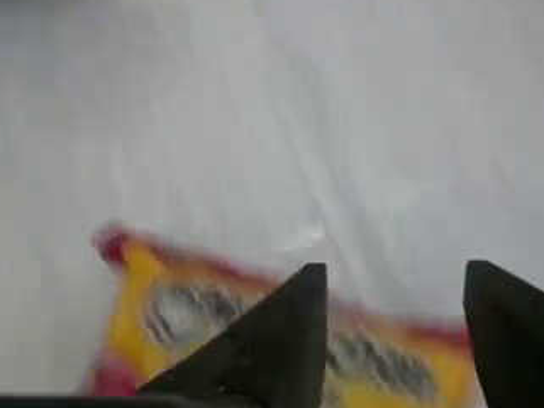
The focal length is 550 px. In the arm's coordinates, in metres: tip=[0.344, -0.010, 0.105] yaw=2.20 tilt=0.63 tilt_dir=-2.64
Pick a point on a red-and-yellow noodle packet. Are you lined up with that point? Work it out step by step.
Red-and-yellow noodle packet: pixel (400, 366)
Going straight down, the gripper lands at: (351, 305)
Offset right in the picture: about 0.017 m
Offset up in the picture: about -0.020 m
Picture right, in the arm's axes = (cos(yaw), sin(yaw)) = (cos(2.20), sin(2.20)) = (-0.589, 0.808)
Picture up, in the arm's axes = (-sin(yaw), cos(yaw)) = (-0.808, -0.589)
Move = offset right * picture right + offset up * picture up = 0.017 * (-0.589, 0.808) + (-0.020) * (-0.808, -0.589) = (0.006, 0.026) m
Goal = tip + move = (0.344, -0.010) + (0.006, 0.026) = (0.350, 0.016) m
Distance to move = sqrt(0.006^2 + 0.026^2) = 0.027 m
Lined up (within 0.02 m)? 0.027 >= 0.02, so no
